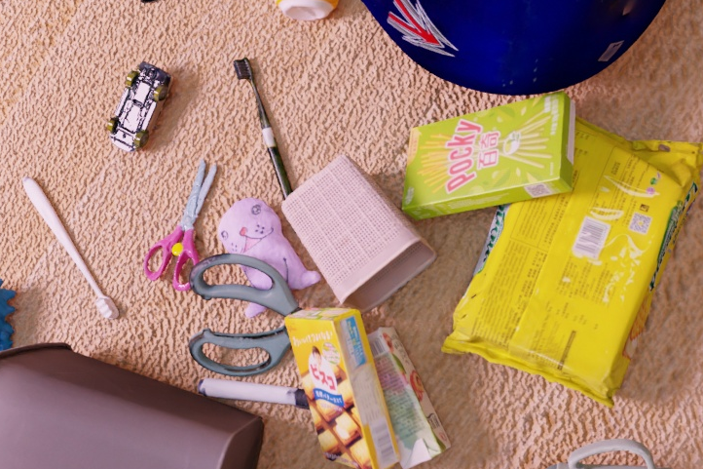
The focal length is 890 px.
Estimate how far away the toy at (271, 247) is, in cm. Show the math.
Edges: (244, 198), (294, 289)
True span across the view ≈ 9.9 cm
Span in pixels = sqrt((294 - 244)^2 + (289 - 198)^2) = 104 px
Depth = focal length * true span / span in pixels = 890 * 9.9 / 104 = 84.7 cm
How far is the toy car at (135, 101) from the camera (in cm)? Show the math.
Edges: (156, 67), (119, 149)
True span across the view ≈ 9.0 cm
Span in pixels = sqrt((156 - 119)^2 + (149 - 67)^2) = 90 px
Depth = focal length * true span / span in pixels = 890 * 9.0 / 90 = 89.0 cm
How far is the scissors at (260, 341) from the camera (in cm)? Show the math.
Edges: (243, 254), (243, 376)
True span across the view ≈ 11.3 cm
Span in pixels = 376 - 254 = 122 px
Depth = focal length * true span / span in pixels = 890 * 11.3 / 122 = 82.4 cm
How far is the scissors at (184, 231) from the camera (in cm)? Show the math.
Edges: (215, 165), (174, 288)
True span across the view ≈ 12.9 cm
Span in pixels = sqrt((215 - 174)^2 + (288 - 165)^2) = 130 px
Depth = focal length * true span / span in pixels = 890 * 12.9 / 130 = 88.3 cm
